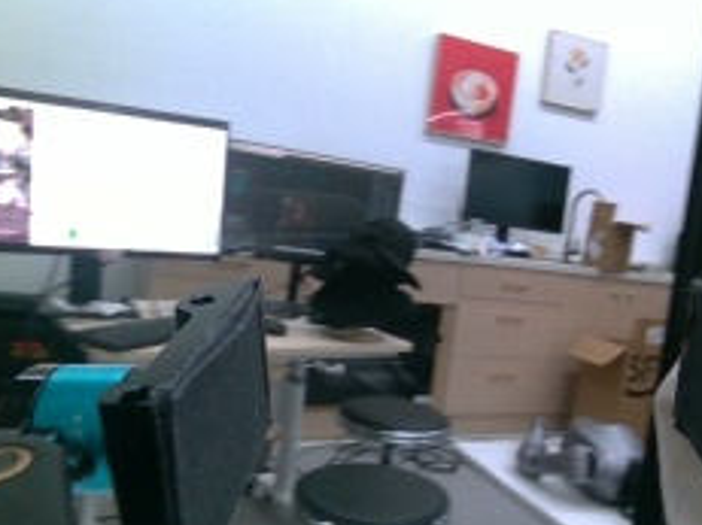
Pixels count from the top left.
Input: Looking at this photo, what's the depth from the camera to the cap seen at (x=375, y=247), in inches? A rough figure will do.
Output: Roughly 66 in.
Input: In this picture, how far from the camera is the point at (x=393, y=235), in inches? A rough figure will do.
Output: Roughly 68 in.
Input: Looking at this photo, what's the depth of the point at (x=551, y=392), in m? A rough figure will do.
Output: Roughly 3.15 m.
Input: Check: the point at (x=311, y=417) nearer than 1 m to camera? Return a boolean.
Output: False
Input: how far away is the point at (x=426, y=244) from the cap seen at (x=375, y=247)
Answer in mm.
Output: Roughly 1356 mm.
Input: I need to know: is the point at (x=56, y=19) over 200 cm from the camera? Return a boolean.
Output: True
